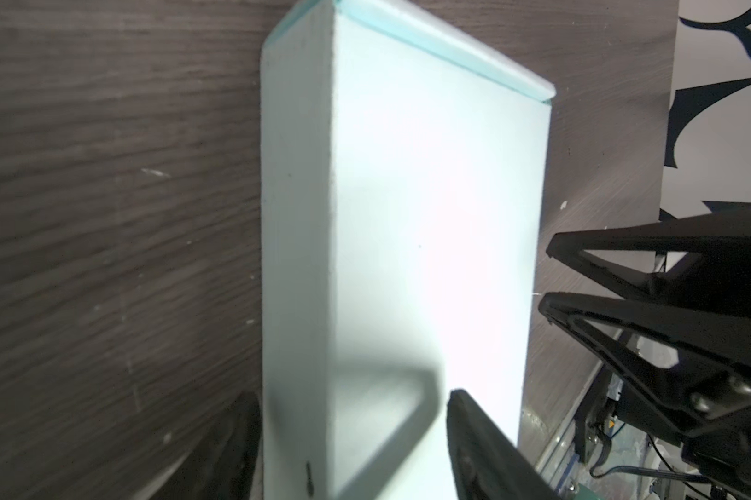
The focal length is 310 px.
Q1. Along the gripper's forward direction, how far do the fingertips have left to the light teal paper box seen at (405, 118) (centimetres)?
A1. About 2.0 cm, forward only.

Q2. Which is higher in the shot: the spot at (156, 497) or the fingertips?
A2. In the shot, the fingertips appear higher than the spot at (156, 497).

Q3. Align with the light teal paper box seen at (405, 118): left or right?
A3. Confirmed: right.

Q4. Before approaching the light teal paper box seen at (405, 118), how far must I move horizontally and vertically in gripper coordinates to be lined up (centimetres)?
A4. Move the gripper 1.4 cm right and 7.8 cm up.

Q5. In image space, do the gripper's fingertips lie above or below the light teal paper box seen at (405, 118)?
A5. In the camera image, the gripper's fingertips are below the light teal paper box seen at (405, 118).

